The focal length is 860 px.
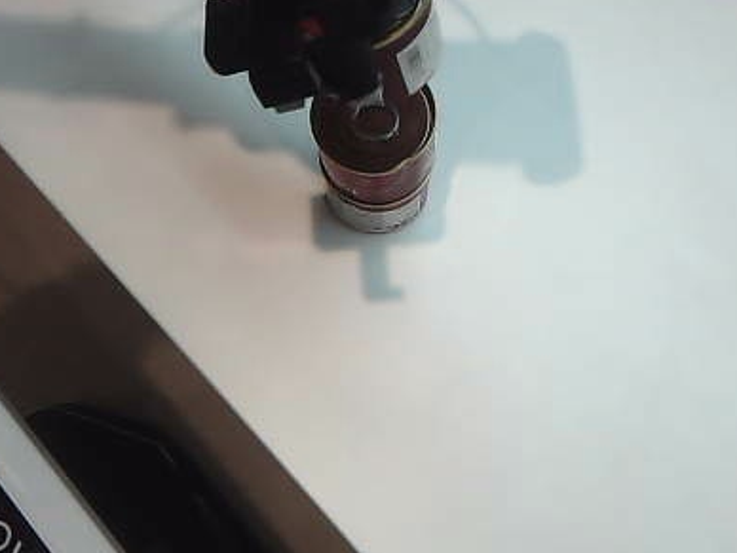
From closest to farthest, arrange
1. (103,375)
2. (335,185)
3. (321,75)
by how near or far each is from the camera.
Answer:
(321,75), (335,185), (103,375)

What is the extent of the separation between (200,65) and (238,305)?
133mm

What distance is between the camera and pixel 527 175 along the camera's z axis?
1.449ft

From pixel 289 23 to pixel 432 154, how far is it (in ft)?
0.485

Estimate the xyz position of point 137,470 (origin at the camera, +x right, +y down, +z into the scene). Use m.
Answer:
(-0.274, 0.231, 1.022)

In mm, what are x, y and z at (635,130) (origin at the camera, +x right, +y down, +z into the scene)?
(138, -75, 449)

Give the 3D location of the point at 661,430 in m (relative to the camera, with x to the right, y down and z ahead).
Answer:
(0.138, 0.072, 0.400)

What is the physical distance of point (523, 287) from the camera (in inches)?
16.66

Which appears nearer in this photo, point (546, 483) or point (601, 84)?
point (546, 483)

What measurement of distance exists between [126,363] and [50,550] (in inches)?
32.58

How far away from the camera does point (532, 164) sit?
44.3 centimetres

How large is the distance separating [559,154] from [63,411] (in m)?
0.802

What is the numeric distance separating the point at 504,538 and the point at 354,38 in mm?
236

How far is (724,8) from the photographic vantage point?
47.0 centimetres

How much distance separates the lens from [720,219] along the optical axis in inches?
17.04

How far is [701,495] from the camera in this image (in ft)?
1.282

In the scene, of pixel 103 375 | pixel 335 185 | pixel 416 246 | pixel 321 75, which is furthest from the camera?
pixel 103 375

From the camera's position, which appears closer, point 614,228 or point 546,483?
point 546,483

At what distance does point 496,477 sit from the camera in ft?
1.295

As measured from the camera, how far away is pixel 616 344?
16.28 inches

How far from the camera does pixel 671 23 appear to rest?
0.468m

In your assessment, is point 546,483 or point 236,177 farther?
point 236,177

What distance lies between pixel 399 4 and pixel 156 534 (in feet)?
2.805
